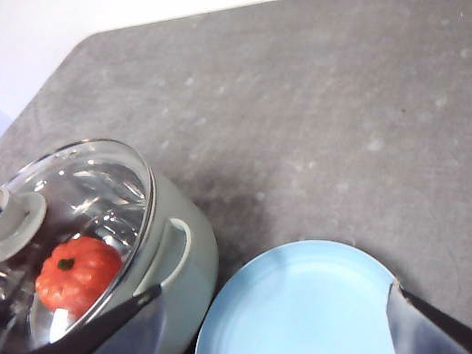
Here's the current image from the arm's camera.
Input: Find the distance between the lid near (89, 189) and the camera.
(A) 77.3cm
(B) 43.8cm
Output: (B) 43.8cm
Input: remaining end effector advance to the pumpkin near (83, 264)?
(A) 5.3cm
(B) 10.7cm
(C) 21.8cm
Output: (C) 21.8cm
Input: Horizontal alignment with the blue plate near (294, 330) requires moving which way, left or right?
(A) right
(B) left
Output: (A) right
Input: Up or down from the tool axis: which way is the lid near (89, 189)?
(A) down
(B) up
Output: (A) down
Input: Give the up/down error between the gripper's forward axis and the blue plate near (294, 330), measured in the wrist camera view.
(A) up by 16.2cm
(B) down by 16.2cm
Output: (B) down by 16.2cm
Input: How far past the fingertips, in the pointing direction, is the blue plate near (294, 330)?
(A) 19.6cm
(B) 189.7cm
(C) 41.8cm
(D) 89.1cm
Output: (A) 19.6cm
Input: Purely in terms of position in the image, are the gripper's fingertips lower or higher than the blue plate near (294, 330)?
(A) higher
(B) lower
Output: (A) higher
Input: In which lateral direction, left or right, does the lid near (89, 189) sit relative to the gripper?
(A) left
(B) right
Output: (A) left
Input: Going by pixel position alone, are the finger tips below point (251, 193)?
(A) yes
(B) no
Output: (A) yes
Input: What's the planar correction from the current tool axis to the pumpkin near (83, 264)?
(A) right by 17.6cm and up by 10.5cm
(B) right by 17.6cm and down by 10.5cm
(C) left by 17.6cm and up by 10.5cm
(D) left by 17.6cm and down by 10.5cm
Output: (D) left by 17.6cm and down by 10.5cm
